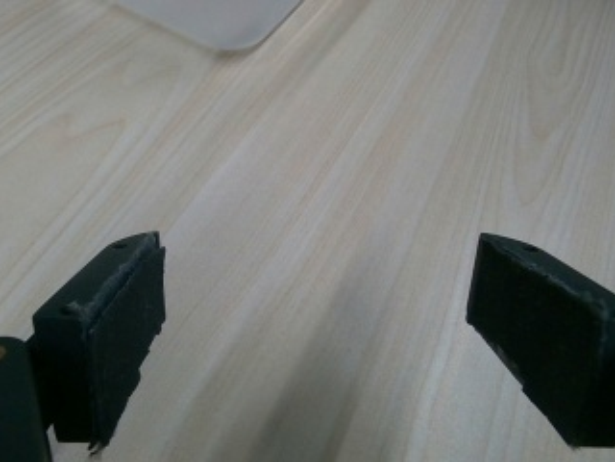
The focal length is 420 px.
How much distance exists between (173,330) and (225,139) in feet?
0.276

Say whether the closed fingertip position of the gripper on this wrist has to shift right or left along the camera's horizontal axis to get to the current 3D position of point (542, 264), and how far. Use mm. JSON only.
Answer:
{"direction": "right", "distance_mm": 42}

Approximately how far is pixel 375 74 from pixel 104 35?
0.444ft

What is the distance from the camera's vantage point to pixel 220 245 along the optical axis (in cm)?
15.4

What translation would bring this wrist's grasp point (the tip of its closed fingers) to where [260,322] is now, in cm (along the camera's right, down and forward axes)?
(-1.9, 2.4, 2.9)

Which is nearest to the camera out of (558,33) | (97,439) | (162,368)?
(97,439)

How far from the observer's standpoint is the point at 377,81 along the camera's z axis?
0.210m

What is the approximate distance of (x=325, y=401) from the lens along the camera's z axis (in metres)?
0.134

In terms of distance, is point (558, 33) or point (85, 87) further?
point (558, 33)

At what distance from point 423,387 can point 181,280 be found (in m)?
0.090

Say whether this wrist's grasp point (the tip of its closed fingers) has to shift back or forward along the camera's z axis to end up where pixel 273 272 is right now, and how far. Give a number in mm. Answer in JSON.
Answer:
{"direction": "forward", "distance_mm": 39}

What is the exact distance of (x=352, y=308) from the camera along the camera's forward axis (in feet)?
0.495

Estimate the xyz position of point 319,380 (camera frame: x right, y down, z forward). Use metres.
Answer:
(0.004, 0.049, 0.137)

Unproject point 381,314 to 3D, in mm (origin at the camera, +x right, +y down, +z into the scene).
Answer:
(26, 30, 152)

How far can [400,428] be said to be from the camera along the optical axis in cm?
13.4

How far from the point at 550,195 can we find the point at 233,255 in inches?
5.58

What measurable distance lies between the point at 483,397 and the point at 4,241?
0.574ft

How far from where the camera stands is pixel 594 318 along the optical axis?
0.220ft

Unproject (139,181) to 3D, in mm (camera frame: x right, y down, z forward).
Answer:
(-67, -20, 162)

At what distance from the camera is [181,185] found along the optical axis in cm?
16.4

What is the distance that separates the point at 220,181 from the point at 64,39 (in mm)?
112

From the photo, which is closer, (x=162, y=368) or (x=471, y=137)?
(x=162, y=368)

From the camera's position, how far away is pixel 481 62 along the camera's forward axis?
229mm

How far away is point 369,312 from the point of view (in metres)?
0.151

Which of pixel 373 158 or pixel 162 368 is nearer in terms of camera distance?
pixel 162 368

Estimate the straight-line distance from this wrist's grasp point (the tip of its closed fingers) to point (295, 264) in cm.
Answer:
4.3

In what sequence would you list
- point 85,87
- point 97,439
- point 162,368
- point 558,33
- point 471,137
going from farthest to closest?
1. point 558,33
2. point 471,137
3. point 85,87
4. point 162,368
5. point 97,439
